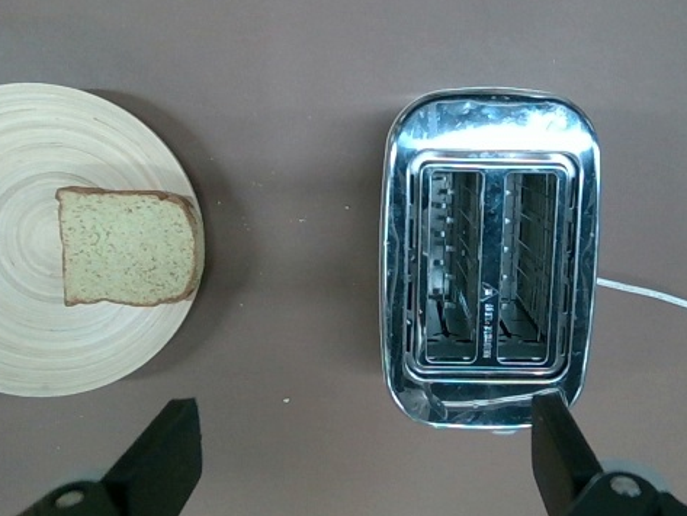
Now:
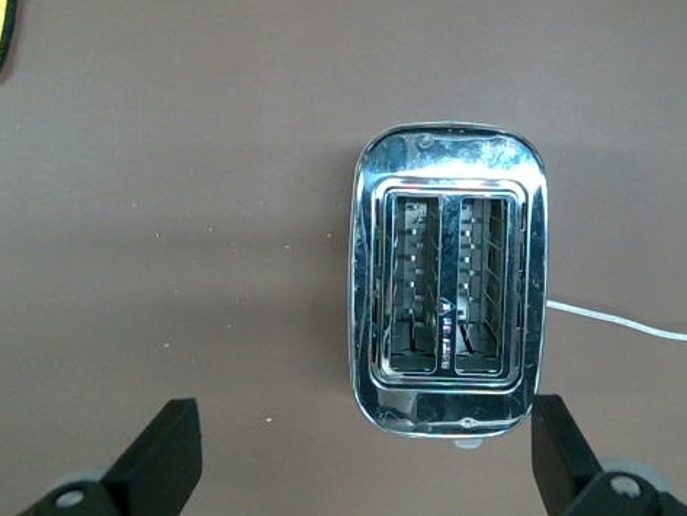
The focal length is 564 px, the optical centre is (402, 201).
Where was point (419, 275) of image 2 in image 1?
[449, 252]
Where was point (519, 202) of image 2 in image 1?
[569, 177]
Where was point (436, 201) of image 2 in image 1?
[476, 175]
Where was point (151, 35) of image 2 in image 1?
out of view
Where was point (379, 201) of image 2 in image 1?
[414, 177]
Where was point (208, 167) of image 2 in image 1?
[214, 136]
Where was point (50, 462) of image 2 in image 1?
[58, 448]
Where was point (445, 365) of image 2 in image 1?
[486, 354]
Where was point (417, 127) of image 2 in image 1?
[457, 93]
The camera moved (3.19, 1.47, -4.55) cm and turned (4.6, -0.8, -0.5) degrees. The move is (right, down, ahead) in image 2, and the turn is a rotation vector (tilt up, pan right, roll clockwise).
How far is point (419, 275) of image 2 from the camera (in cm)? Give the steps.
In image 1: (449, 252)
Lens distortion: small
Without the rotation = (449, 252) rotated by (-4.6, 0.8, 0.5) degrees = (457, 299)
Disparity in x = 457 - 419 = 38 px
Pixels from centre = 457 - 402 = 55 px
Depth = (focal length · move right - pixels from centre · move ahead) / disparity = (564 · 3.19 - 55 · (-4.55)) / 38 = (1799.16 - (-250.25)) / 38 = 2049.41 / 38 = 53.9 cm
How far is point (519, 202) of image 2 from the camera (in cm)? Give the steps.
In image 1: (569, 177)
Lens distortion: small
Without the rotation = (569, 177) rotated by (-4.6, 0.8, 0.5) degrees = (578, 224)
Disparity in x = 578 - 519 = 59 px
Pixels from centre = 578 - 402 = 176 px
Depth = (focal length · move right - pixels from centre · move ahead) / disparity = (564 · 3.19 - 176 · (-4.55)) / 59 = (1799.16 - (-800.8)) / 59 = 2599.96 / 59 = 44.1 cm
